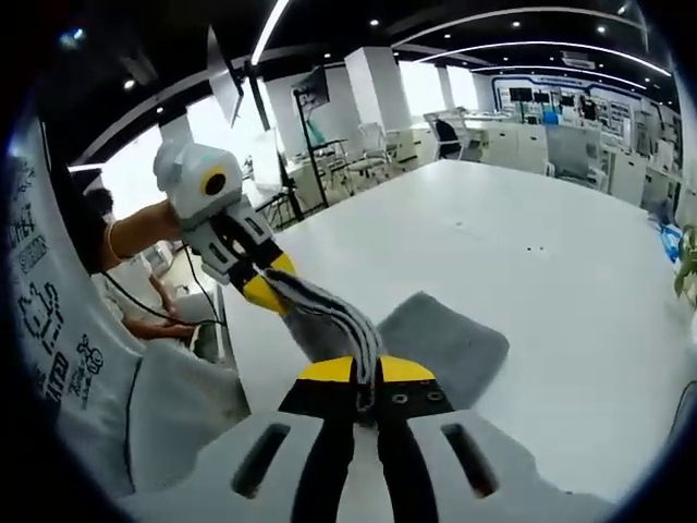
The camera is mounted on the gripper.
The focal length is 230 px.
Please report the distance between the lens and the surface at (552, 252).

It's about 37.1 cm away.

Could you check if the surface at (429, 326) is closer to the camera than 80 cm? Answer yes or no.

Yes

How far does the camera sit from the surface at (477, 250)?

45.3 cm.

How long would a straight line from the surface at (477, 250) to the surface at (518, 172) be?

Around 64.2 cm.

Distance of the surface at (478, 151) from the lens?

229.7 cm or so.

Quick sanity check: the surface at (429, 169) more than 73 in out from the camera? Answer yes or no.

No

